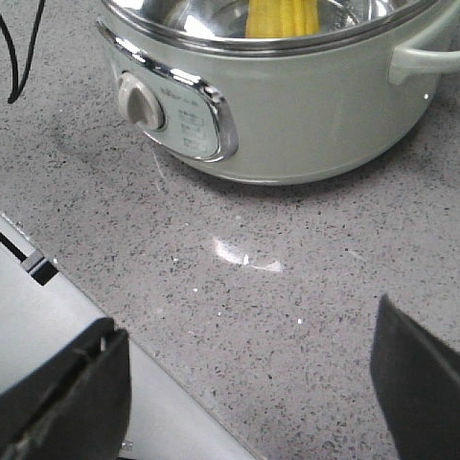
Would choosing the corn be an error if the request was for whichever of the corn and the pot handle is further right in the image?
yes
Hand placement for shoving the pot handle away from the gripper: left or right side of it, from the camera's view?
left
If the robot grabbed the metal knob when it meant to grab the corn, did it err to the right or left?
left
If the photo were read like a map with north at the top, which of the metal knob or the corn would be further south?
the metal knob
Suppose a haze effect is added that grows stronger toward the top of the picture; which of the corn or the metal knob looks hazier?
the corn
